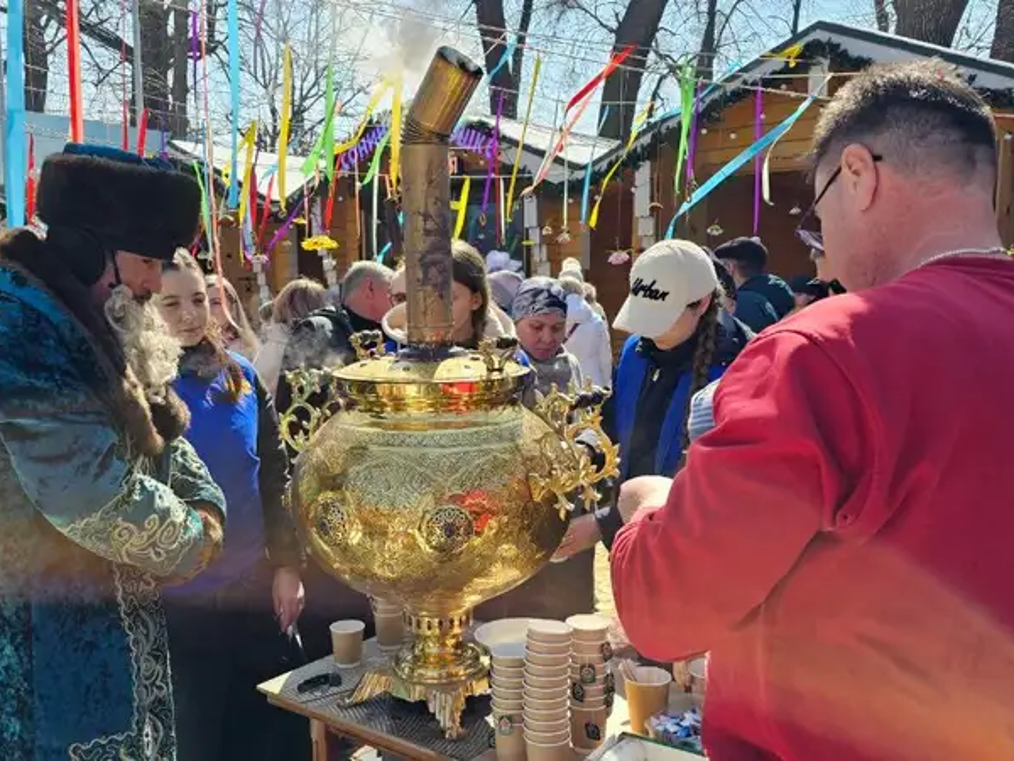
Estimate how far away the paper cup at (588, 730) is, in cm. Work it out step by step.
Edges: (589, 708), (589, 750)
Physical size ≈ 7.1 cm
Apparent size = 750 − 708 = 42 px
Focal length ≈ 930 px
Distance = focal length × physical size ÷ apparent size = 930 × 7.1 ÷ 42 = 157.2 cm
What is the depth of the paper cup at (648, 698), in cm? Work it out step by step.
Edges: (634, 663), (646, 735)
Physical size ≈ 12.5 cm
Apparent size = √((646 − 634)² + (735 − 663)²) = 73 px
Distance = focal length × physical size ÷ apparent size = 930 × 12.5 ÷ 73 = 159.2 cm
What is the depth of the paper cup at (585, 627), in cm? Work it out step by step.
Edges: (565, 623), (611, 622)
Physical size ≈ 8.1 cm
Apparent size = √((611 − 565)² + (623 − 622)²) = 46 px
Distance = focal length × physical size ÷ apparent size = 930 × 8.1 ÷ 46 = 163.8 cm
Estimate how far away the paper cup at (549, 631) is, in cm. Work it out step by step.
Edges: (527, 629), (571, 632)
Physical size ≈ 7.5 cm
Apparent size = √((571 − 527)² + (632 − 629)²) = 44 px
Distance = focal length × physical size ÷ apparent size = 930 × 7.5 ÷ 44 = 158.5 cm
